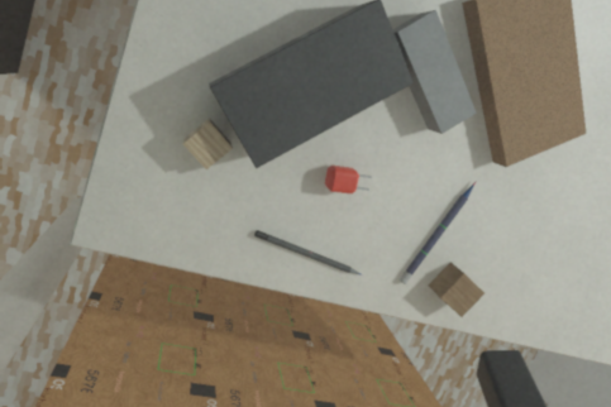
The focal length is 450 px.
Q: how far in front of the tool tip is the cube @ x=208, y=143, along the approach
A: 28.2 cm
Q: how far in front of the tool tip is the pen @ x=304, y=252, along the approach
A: 29.7 cm
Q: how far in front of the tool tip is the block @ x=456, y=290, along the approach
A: 30.2 cm
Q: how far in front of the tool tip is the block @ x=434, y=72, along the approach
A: 34.1 cm
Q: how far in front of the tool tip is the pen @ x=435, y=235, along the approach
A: 33.0 cm
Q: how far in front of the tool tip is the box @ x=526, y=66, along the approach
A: 37.0 cm
